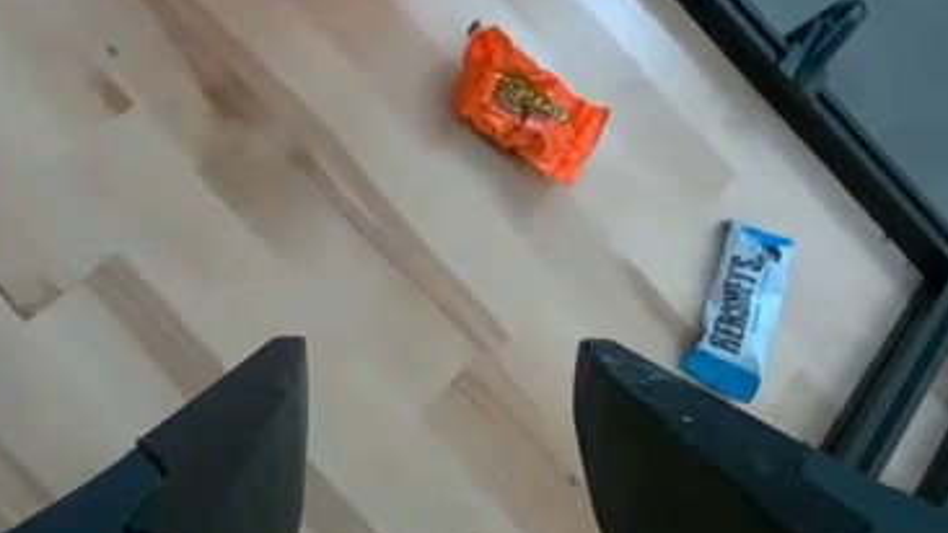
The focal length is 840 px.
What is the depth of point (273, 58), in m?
0.369
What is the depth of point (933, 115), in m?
1.802
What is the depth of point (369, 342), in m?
0.344
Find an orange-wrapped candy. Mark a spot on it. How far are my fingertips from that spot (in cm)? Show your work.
Where the fingertips would meet: pixel (463, 386), depth ~ 10.9 cm
Orange-wrapped candy: pixel (524, 107), depth ~ 38.6 cm
Forward = object depth - fingertip depth = 38.6 - 10.9 = 27.7 cm
Right of the fingertips ~ 5.5 cm
Down from the fingertips ~ -8.1 cm
Distance = sqrt(forward**2 + right**2 + down**2) = sqrt(27.7**2 + 5.5**2 + (-8.1)**2) = 29.4 cm
